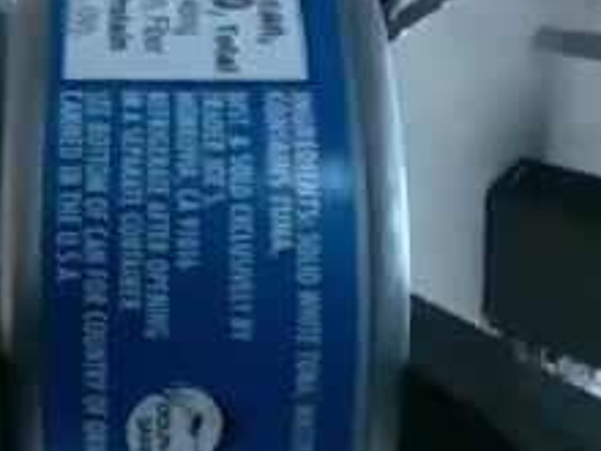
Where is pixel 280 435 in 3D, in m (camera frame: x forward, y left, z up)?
(0.077, 0.002, -0.017)

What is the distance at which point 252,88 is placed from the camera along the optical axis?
0.259 ft

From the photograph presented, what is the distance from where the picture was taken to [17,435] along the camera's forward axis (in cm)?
7.6

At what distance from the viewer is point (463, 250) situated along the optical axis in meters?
3.122

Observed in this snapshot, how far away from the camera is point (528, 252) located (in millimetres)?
3218

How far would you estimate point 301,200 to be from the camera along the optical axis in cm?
7.6

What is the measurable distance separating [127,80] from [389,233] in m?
0.026

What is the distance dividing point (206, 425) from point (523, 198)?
3161 mm

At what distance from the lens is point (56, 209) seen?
0.072 metres

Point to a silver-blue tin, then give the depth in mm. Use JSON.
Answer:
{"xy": [206, 244], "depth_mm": 74}

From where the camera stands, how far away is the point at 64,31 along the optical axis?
3.11 inches

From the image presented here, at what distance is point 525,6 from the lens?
2932mm

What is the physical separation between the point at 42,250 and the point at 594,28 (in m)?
3.573

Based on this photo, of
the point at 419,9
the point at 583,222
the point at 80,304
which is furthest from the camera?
the point at 583,222

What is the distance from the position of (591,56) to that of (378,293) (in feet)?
10.807

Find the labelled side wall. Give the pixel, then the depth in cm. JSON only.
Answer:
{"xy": [206, 53], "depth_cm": 8.0}

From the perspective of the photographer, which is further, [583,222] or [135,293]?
[583,222]

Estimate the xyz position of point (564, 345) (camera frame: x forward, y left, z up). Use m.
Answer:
(3.347, -0.862, -0.397)

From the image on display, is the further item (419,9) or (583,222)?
(583,222)
